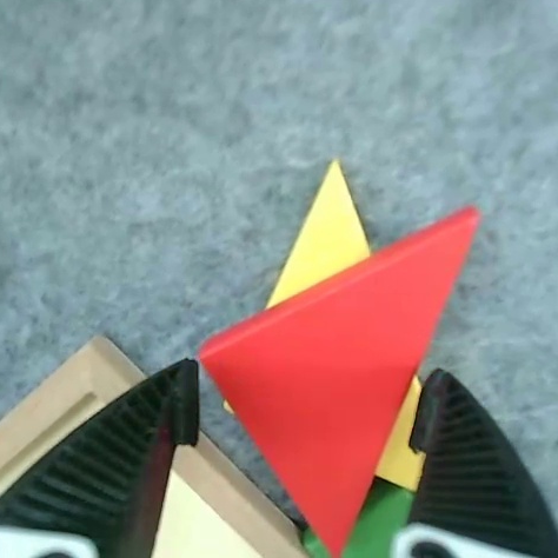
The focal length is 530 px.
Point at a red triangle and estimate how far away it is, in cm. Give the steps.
Location: (314, 372)
Edges: (251, 318), (407, 383)
Span in pixels = sqrt((407 - 251)^2 + (383 - 318)^2) = 169 px
True span: about 3.8 cm
Depth = focal length * true span / span in pixels = 530 * 3.8 / 169 = 11.9 cm
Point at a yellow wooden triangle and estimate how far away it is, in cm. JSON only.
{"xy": [330, 245], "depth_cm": 12.3}
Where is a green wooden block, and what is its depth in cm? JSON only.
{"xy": [385, 511], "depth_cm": 14.2}
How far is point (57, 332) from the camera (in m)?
0.15
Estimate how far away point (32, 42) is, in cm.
12.3
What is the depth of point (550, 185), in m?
0.12
